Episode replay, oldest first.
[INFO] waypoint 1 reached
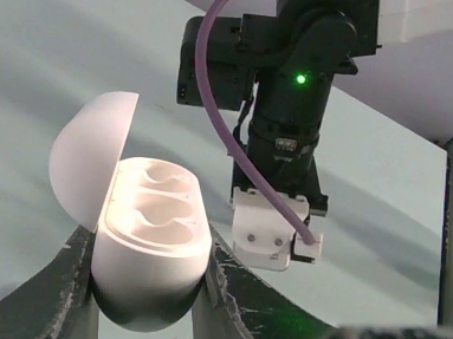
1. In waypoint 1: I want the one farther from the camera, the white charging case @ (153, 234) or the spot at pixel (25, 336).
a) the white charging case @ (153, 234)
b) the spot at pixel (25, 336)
a) the white charging case @ (153, 234)
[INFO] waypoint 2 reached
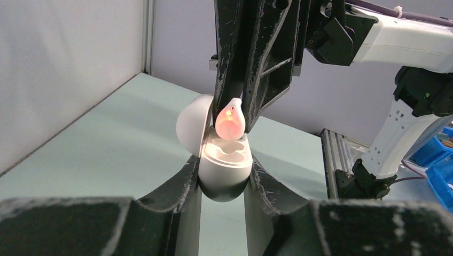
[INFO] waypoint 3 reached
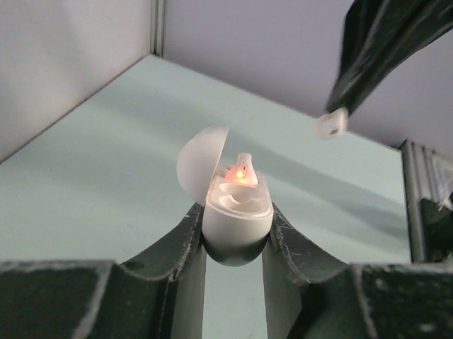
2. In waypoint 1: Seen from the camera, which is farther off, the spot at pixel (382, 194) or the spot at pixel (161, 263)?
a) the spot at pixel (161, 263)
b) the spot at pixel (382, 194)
b) the spot at pixel (382, 194)
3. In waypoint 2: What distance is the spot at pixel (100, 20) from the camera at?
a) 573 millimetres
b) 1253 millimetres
a) 573 millimetres
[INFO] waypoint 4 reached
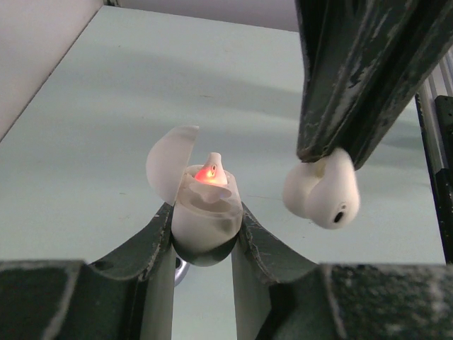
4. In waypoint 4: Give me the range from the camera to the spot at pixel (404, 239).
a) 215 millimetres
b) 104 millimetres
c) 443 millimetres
c) 443 millimetres
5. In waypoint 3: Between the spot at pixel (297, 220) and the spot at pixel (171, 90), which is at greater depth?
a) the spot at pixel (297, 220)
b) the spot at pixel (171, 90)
b) the spot at pixel (171, 90)
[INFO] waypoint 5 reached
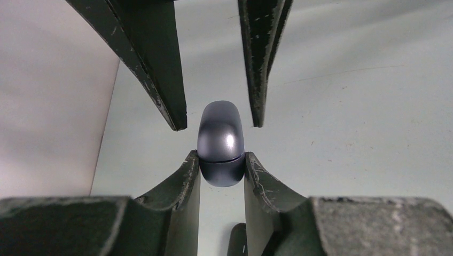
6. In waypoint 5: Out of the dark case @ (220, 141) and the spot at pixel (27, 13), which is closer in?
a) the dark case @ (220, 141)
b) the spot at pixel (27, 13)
a) the dark case @ (220, 141)
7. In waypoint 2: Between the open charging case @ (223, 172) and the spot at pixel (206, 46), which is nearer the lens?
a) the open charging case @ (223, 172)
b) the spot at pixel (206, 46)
a) the open charging case @ (223, 172)
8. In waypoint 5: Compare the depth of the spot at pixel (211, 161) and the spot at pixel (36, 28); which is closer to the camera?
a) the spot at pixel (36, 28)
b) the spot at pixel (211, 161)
b) the spot at pixel (211, 161)
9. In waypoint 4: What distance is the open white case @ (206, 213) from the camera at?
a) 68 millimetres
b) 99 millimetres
b) 99 millimetres
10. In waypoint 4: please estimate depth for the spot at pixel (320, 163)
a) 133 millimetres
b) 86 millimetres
b) 86 millimetres
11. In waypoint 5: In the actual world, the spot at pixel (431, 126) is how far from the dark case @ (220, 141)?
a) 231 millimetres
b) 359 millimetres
b) 359 millimetres
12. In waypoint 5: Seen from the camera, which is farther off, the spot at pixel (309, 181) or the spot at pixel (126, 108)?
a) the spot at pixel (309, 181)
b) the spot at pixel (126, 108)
b) the spot at pixel (126, 108)
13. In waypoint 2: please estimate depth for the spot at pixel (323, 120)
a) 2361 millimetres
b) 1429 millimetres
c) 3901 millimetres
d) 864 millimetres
d) 864 millimetres
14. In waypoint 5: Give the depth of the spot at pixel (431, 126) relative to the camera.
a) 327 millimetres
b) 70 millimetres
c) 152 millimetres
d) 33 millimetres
a) 327 millimetres
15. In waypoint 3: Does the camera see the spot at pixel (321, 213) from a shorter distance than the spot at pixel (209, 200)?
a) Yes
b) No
b) No
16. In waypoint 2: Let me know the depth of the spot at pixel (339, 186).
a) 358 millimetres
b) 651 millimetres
b) 651 millimetres
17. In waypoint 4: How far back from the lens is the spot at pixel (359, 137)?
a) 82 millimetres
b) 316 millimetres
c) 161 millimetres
a) 82 millimetres
